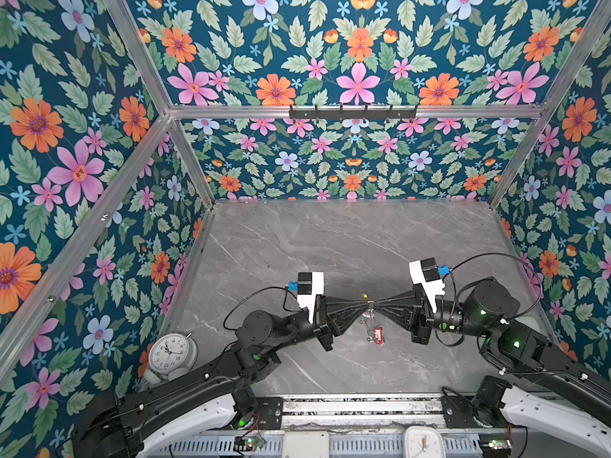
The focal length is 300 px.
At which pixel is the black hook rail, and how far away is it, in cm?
(366, 113), 93.3 cm
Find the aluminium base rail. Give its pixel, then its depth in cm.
(305, 413), 76.9 cm
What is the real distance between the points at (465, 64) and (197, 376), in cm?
100.1
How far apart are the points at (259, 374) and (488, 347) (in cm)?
40.7
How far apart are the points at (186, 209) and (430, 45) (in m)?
0.969
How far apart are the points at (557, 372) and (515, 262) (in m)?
0.715
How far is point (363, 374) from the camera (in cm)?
82.1
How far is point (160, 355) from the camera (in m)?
0.813
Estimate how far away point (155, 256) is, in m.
0.929
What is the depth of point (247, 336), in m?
0.507
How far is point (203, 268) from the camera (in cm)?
103.6
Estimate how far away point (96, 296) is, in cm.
70.8
